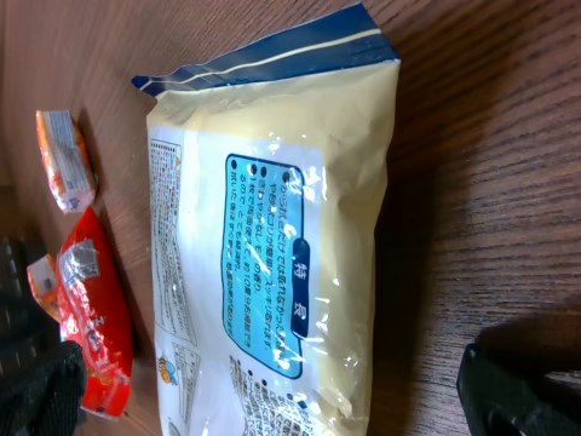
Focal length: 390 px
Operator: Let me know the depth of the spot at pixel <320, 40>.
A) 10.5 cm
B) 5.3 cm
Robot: A
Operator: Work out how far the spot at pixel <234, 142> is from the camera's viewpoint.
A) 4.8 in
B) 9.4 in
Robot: A
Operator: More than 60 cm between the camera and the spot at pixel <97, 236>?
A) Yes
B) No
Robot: B
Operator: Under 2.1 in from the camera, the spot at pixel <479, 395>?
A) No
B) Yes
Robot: A
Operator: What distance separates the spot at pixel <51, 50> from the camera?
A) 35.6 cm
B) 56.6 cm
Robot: A
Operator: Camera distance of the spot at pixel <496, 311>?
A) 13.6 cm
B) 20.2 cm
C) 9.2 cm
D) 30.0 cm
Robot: C
